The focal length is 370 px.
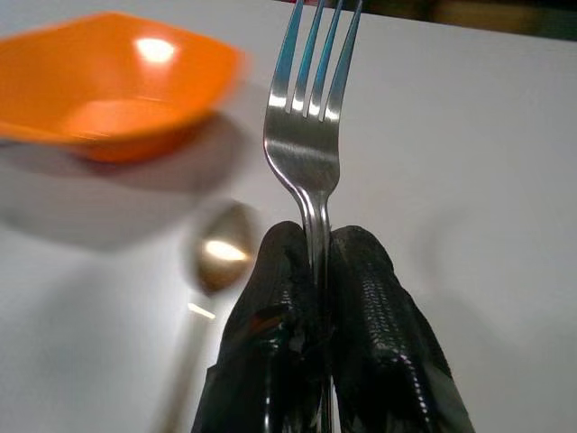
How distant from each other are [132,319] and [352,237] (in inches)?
6.18

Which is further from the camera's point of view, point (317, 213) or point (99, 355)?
point (99, 355)

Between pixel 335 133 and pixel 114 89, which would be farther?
pixel 114 89

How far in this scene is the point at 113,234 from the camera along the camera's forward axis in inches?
9.32

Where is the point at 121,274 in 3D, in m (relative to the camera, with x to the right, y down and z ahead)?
(-0.099, 0.035, 0.217)

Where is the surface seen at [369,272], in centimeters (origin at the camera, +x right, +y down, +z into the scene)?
(1.6, 1.2, 7.3)

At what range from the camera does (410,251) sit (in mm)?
251

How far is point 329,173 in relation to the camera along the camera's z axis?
0.11 m

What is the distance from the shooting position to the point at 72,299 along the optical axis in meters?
0.20

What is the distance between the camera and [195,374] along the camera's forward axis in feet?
0.59

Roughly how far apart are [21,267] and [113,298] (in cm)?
6.1

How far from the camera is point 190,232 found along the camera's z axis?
0.801 ft

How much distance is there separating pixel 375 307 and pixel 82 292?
0.642ft

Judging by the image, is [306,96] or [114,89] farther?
[114,89]

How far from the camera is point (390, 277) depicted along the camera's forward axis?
2.86 inches

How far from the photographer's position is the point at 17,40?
284 mm

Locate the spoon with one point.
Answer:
[212, 270]
